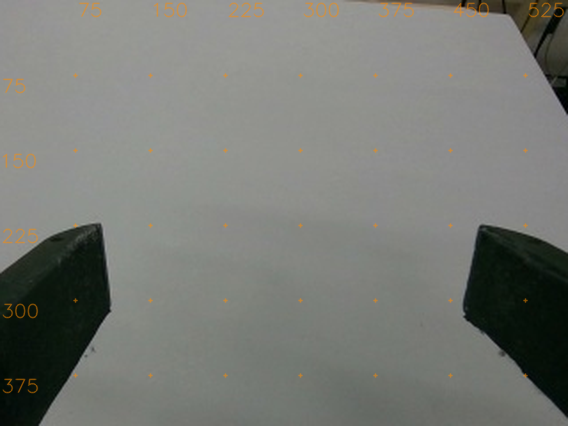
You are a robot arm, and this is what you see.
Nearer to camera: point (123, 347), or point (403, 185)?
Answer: Point (123, 347)
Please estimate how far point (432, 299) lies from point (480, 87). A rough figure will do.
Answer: Around 18 centimetres
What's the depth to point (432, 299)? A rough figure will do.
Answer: Around 15 centimetres
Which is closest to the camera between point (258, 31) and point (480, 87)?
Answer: Point (480, 87)
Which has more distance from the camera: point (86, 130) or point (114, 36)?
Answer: Point (114, 36)
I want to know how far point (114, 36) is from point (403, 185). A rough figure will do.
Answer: Around 26 centimetres
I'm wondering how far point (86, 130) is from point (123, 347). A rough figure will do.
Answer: Around 14 centimetres
